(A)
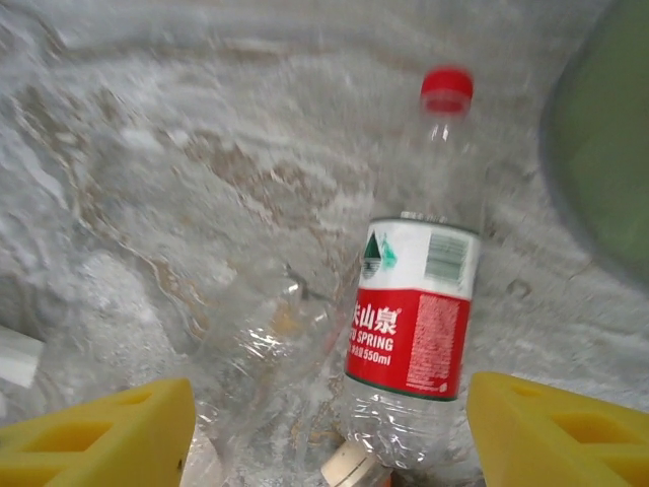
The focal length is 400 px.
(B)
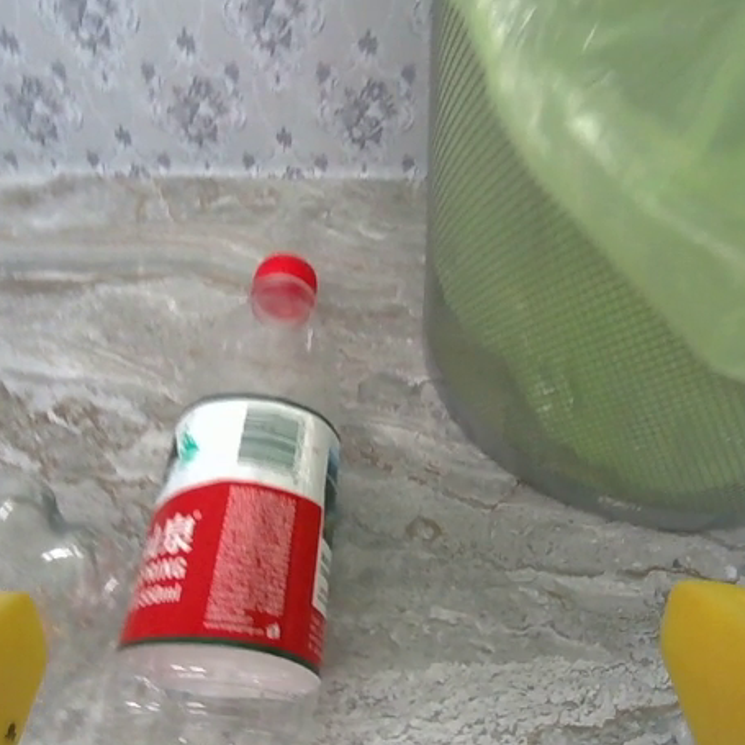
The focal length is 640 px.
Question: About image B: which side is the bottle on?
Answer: Left.

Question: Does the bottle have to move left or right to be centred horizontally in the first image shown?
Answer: Left.

